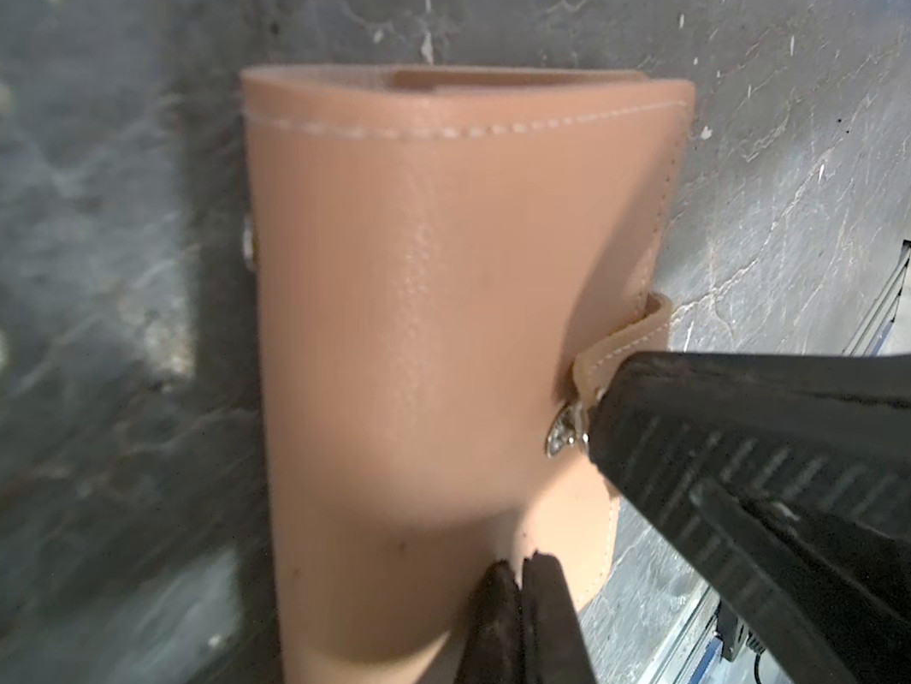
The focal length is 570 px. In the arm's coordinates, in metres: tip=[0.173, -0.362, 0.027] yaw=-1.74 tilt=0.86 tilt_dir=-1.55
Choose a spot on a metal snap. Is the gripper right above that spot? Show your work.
Metal snap: pixel (564, 437)
Spot straight below the gripper: (445, 546)
Error right in the image ≈ 0.007 m
Error up in the image ≈ 0.028 m
Image right, in the arm's axes = (cos(yaw), sin(yaw)) = (cos(-1.74), sin(-1.74)) = (-0.168, -0.986)
Image up, in the arm's axes = (-sin(yaw), cos(yaw)) = (0.986, -0.168)
Move = error right × image right + error up × image up = 0.007 × (-0.168, -0.986) + 0.028 × (0.986, -0.168) = (0.026, -0.012) m
New position = tip + move = (0.173, -0.362) + (0.026, -0.012) = (0.199, -0.374) m
Length of the move = √(0.026² + (-0.012)²) = 0.029 m
Lined up (within 0.02 m)? 0.029 ≥ 0.02, so no
